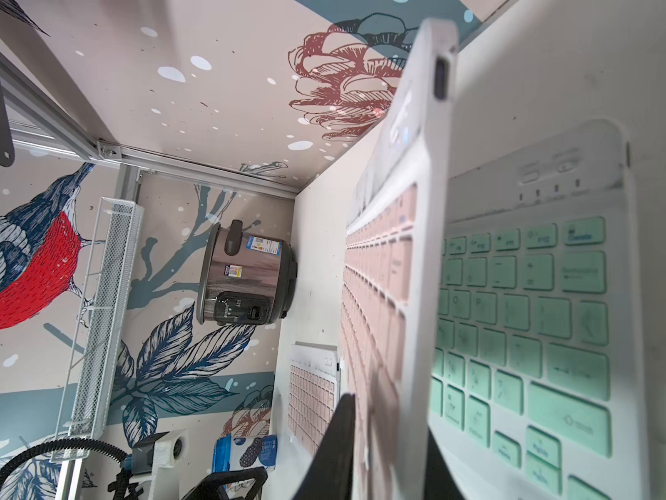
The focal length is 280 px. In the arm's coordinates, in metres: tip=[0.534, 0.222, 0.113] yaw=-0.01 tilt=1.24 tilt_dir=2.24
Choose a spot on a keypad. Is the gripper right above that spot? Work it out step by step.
Keypad: at (523, 336)
Spot straight below the gripper: (512, 397)
Error right in the picture ≈ 0.012 m
Error up in the picture ≈ 0.024 m
Picture right, in the arm's axes = (cos(yaw), sin(yaw)) = (cos(-0.01), sin(-0.01)) = (1.000, -0.010)
Picture up, in the arm's axes = (-sin(yaw), cos(yaw)) = (0.010, 1.000)
Move = error right × picture right + error up × picture up = 0.012 × (1.000, -0.010) + 0.024 × (0.010, 1.000) = (0.012, 0.024) m
Goal = tip + move = (0.534, 0.222) + (0.012, 0.024) = (0.546, 0.246) m
Distance to move = √(0.012² + 0.024²) = 0.027 m
Lined up (within 0.02 m)? 0.027 ≥ 0.02, so no
